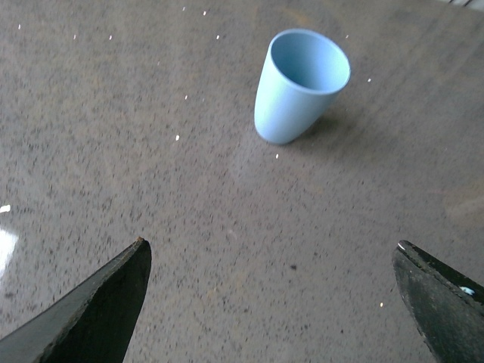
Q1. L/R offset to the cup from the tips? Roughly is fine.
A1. Right 6 centimetres.

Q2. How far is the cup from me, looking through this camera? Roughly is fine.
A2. 31 centimetres.

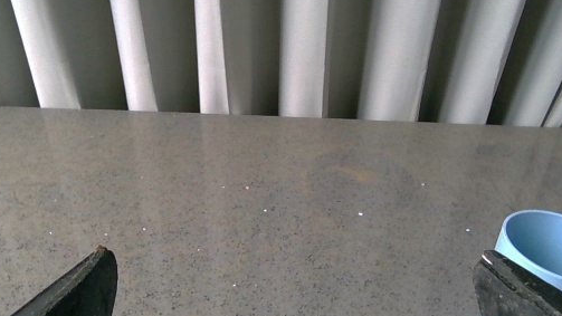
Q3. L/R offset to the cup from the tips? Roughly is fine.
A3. Right 23 centimetres.

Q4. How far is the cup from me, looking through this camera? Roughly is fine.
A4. 34 centimetres.

